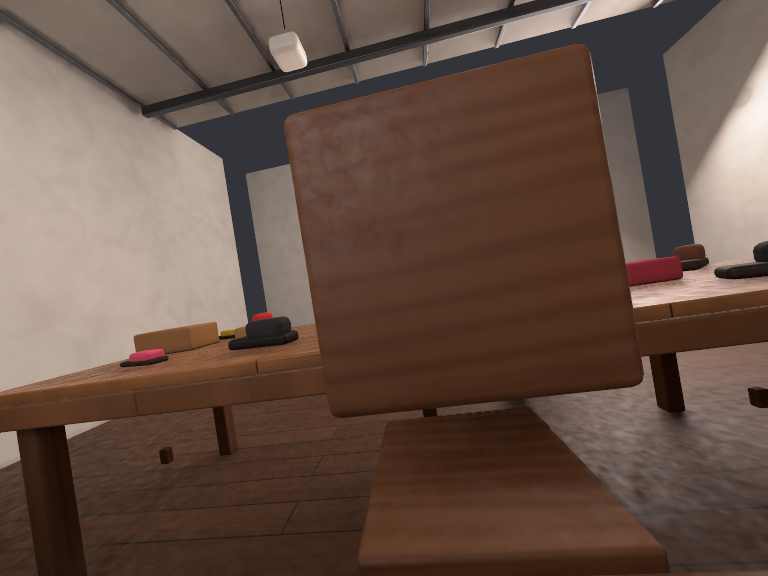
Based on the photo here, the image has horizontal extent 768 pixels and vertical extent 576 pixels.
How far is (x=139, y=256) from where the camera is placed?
368.9 centimetres

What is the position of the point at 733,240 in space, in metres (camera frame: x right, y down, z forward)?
(5.438, -0.739, 4.197)

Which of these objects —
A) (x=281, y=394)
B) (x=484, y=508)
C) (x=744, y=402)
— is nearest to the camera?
(x=484, y=508)

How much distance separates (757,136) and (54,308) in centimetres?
887.6

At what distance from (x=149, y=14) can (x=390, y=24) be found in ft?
8.72

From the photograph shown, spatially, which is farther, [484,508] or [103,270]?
[103,270]

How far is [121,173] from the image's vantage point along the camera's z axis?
3628mm

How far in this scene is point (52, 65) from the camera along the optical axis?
3058mm

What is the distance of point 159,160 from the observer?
167.14 inches

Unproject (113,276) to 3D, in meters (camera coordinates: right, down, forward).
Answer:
(-3.340, -0.142, 3.330)

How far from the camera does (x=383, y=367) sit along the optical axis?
1.296 feet

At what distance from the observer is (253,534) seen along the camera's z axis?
1181mm

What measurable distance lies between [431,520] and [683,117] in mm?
7337

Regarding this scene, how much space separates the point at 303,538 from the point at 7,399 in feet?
3.99

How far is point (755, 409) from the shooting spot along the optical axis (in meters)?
1.47

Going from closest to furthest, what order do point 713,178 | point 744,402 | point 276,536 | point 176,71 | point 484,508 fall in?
1. point 484,508
2. point 276,536
3. point 744,402
4. point 176,71
5. point 713,178

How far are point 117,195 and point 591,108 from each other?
5018 millimetres

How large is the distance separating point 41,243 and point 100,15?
243.8cm

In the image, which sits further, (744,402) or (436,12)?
(436,12)

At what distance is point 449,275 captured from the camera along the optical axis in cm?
38.3

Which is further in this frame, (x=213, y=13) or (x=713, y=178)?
(x=713, y=178)

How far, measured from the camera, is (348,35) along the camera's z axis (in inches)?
135.81

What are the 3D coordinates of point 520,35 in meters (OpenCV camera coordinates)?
(1.954, -3.614, 3.861)
